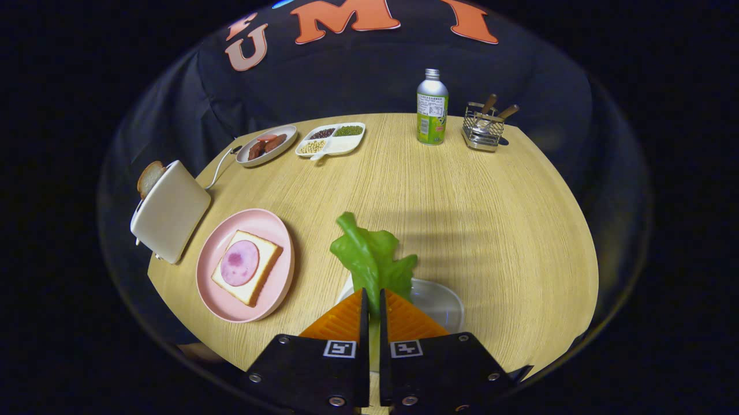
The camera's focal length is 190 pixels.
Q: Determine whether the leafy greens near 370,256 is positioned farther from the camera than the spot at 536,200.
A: No
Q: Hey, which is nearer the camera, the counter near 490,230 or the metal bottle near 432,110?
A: The counter, by the look of it.
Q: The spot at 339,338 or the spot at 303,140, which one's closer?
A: The spot at 339,338, by the look of it.
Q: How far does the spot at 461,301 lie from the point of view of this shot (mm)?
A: 165 mm or so.
